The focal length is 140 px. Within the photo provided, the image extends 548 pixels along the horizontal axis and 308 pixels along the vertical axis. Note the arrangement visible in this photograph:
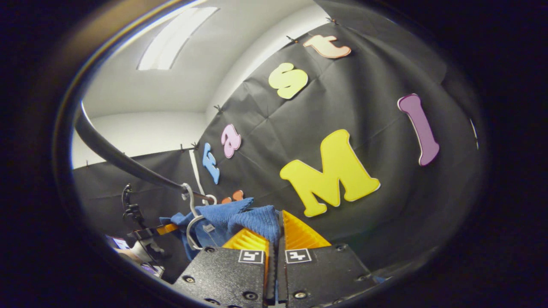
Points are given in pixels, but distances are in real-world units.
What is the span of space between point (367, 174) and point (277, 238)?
1.444 feet

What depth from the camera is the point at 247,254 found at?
0.204ft

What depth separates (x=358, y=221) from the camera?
40.5 centimetres

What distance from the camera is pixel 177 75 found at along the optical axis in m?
1.172

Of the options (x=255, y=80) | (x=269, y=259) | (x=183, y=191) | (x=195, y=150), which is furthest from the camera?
(x=195, y=150)

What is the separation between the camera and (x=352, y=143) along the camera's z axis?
16.87 inches

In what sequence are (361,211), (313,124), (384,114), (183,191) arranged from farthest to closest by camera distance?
(313,124)
(361,211)
(384,114)
(183,191)

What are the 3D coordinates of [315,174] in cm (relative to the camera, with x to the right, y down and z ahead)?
(15.8, 7.7, 52.0)

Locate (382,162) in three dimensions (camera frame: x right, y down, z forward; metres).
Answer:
(0.366, 0.020, 0.359)

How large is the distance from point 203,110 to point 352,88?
2.306 meters

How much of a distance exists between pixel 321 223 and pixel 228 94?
174.2cm

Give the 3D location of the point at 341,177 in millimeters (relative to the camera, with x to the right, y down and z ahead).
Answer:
(240, 85, 455)

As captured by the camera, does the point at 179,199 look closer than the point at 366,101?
No

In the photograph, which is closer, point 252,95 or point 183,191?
point 183,191

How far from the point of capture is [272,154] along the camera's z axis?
0.672 metres

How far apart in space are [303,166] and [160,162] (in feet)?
4.265

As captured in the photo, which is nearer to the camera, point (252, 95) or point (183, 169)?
point (252, 95)

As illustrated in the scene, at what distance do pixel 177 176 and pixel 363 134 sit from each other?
1.397 metres

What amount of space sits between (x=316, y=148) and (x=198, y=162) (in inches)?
44.98

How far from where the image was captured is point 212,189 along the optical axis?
106.0cm

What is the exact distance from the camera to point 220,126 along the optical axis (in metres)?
0.966

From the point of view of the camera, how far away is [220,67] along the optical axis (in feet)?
4.506

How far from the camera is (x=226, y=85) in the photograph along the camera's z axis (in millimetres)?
1504
